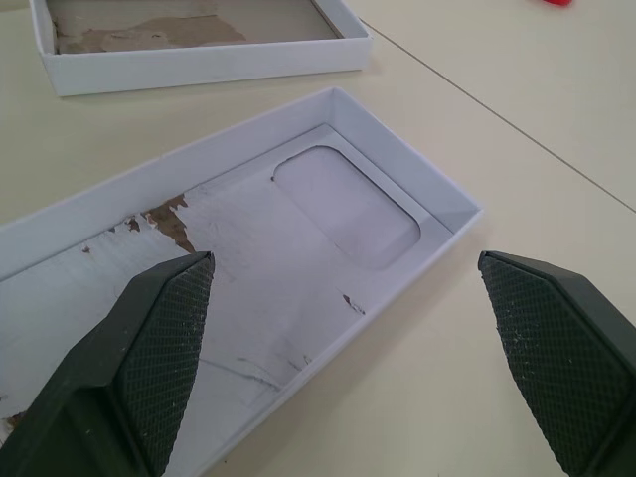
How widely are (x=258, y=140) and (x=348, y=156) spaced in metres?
0.054

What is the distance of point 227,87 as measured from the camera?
248 millimetres

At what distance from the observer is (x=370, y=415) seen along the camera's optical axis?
0.486 feet

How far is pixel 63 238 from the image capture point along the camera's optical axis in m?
0.159

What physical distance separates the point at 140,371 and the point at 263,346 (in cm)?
9.7

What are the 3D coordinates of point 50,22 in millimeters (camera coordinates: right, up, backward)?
(-158, 130, -233)

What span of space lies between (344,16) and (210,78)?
120 mm

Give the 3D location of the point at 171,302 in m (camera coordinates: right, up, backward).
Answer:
(-0.027, -0.012, -0.074)

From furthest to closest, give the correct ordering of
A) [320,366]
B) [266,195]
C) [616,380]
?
[266,195], [320,366], [616,380]

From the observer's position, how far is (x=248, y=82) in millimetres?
255

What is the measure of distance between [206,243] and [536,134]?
25.0 centimetres

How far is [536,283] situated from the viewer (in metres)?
0.079

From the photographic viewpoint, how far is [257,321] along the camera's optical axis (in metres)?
0.163

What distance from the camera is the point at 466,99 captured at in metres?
0.293

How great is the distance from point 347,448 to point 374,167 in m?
0.148

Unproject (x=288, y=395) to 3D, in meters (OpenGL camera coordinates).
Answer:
(-0.008, -0.054, -0.134)

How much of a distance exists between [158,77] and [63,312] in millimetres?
145

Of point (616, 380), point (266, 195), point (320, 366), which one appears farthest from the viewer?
point (266, 195)

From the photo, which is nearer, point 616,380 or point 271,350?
point 616,380

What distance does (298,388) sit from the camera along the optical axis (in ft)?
0.460

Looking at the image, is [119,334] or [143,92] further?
[143,92]

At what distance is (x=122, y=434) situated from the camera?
0.199 ft

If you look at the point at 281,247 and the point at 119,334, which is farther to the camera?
the point at 281,247
